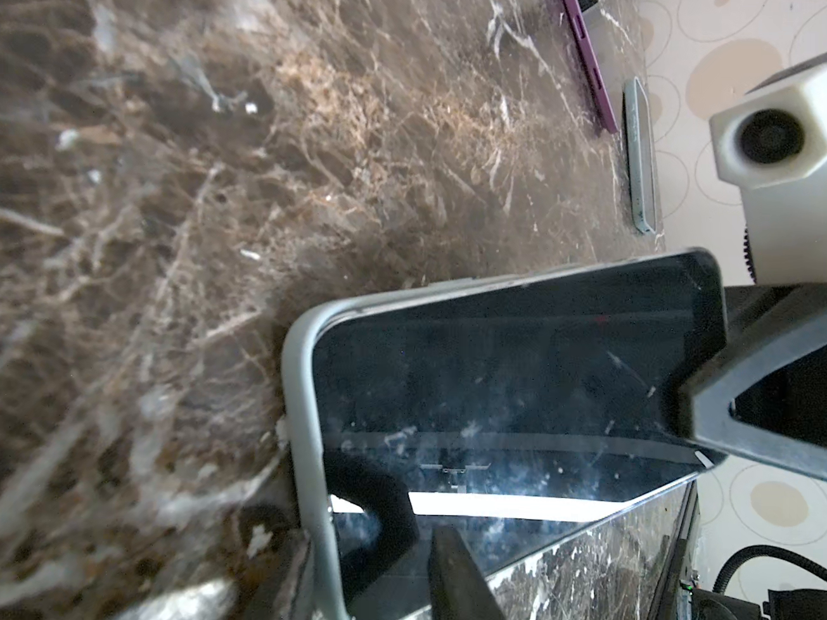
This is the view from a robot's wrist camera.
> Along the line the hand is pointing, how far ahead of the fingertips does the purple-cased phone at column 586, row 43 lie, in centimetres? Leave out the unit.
30.7
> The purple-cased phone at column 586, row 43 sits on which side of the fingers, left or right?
right
